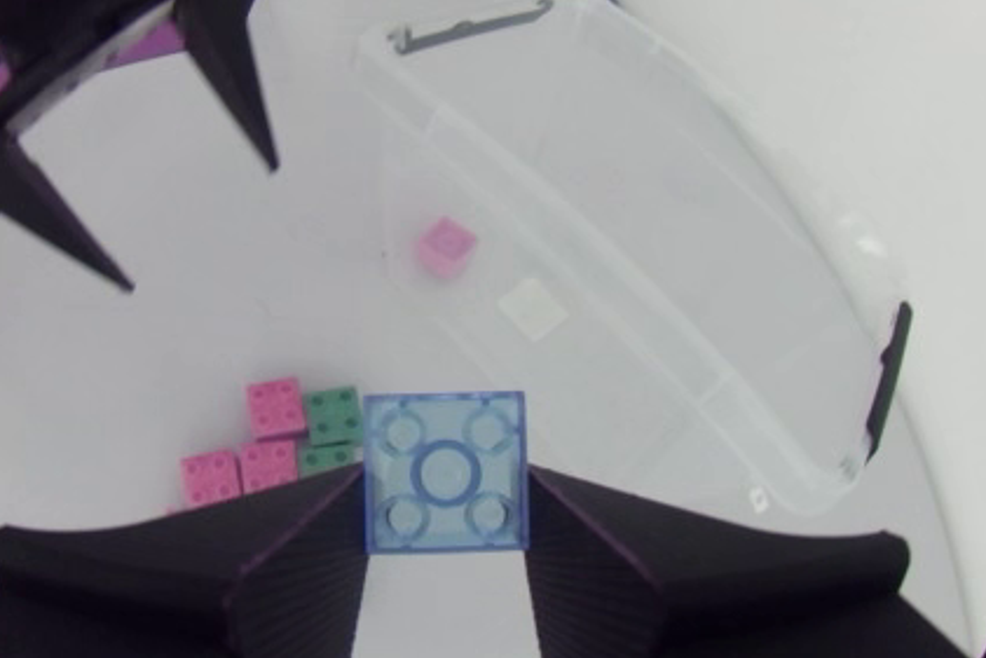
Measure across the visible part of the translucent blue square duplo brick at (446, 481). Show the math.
Physical span: about 2.9 cm
Edges: (444, 395), (448, 552)
Span in pixels = sqrt((448 - 444)^2 + (552 - 395)^2) = 157 px
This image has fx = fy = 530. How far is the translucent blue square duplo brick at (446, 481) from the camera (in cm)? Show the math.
Distance = focal length * physical span / span in pixels = 530 * 2.9 / 157 = 9.8 cm
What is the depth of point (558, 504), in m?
0.075
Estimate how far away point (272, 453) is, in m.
0.270
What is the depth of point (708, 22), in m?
0.548
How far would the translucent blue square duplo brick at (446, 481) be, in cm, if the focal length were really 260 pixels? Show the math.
Distance = focal length * physical span / span in pixels = 260 * 2.9 / 157 = 4.8 cm
